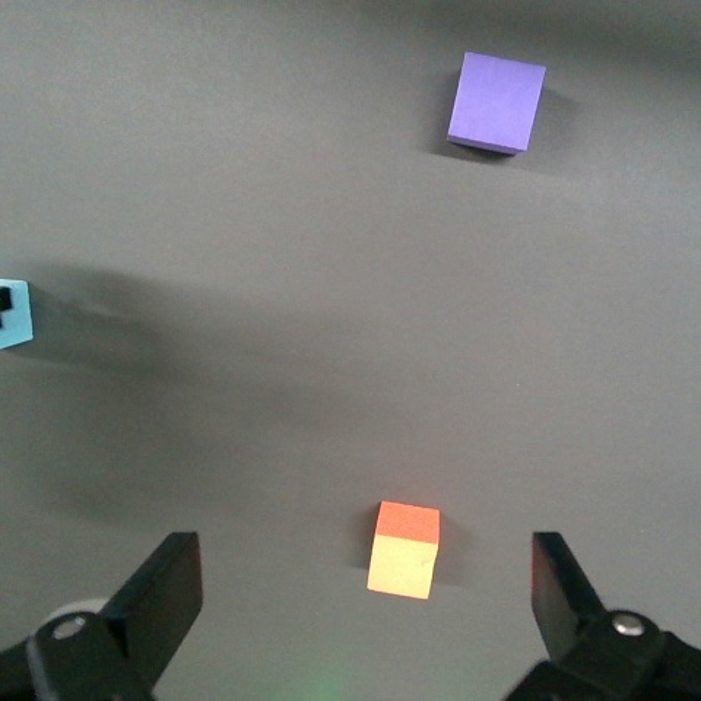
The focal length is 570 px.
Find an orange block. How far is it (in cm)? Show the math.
Pixel: (408, 551)
Endpoints: (397, 594), (412, 506)
Apparent size = √((412 − 397)² + (594 − 506)²) = 89 px
Actual size ≈ 8.4 cm
Distance = focal length × actual size ÷ apparent size = 570 × 8.4 ÷ 89 = 53.8 cm
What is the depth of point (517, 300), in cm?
52.1
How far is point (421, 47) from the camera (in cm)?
47.2
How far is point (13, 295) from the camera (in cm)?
53.7
